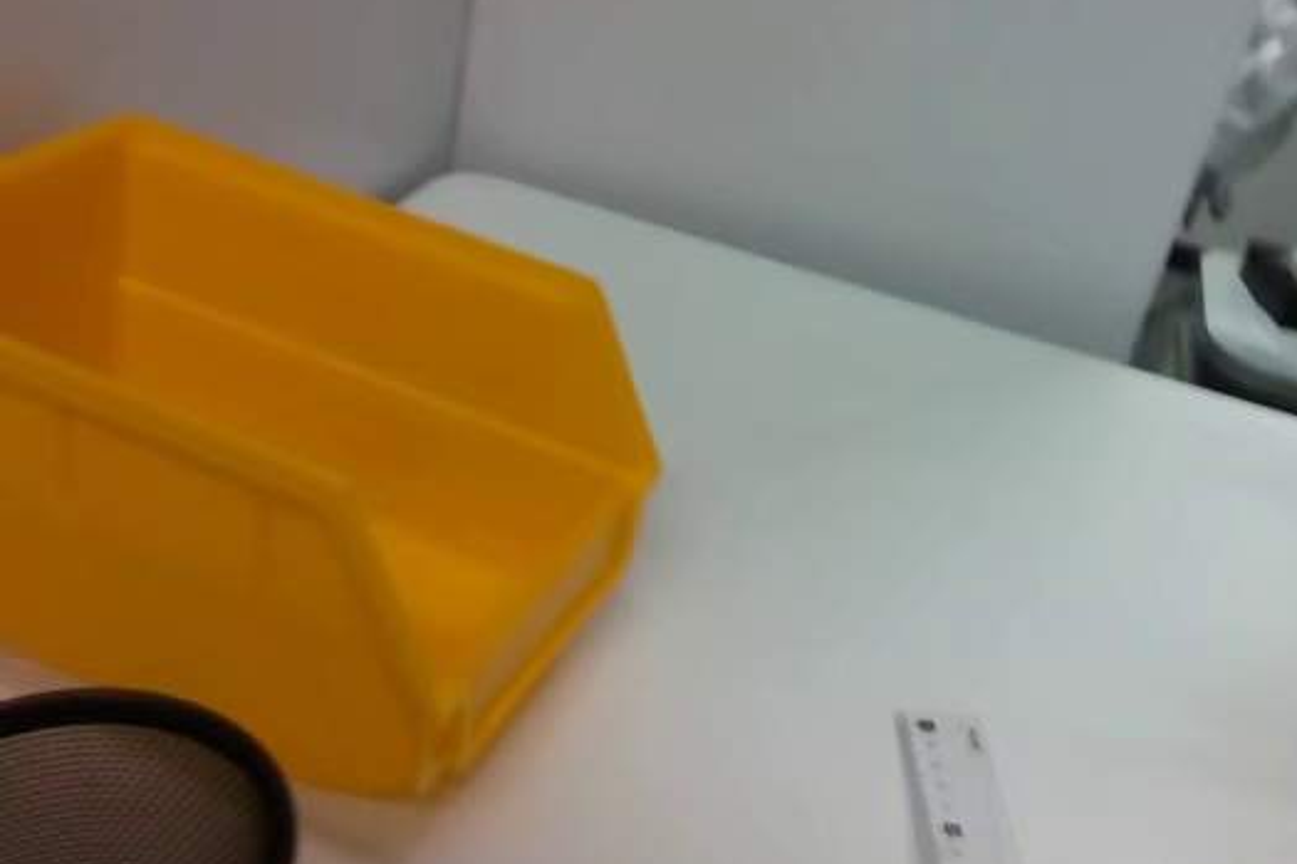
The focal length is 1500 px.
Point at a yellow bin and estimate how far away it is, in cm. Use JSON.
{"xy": [298, 501], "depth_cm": 37.9}
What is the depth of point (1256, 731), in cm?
54.7
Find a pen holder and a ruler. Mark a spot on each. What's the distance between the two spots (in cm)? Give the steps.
Pen holder: pixel (124, 798), depth ≈ 32.8 cm
Ruler: pixel (961, 808), depth ≈ 47.6 cm
Difference in the image plane ≈ 20.5 cm
Depth difference = 47.6 - 32.8 = 14.8 cm
Distance = √(difference in the image plane² + depth difference²) = √(20.5² + 14.8²) = 25.3 cm
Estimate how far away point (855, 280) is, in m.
0.846
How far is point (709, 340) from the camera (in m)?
0.724
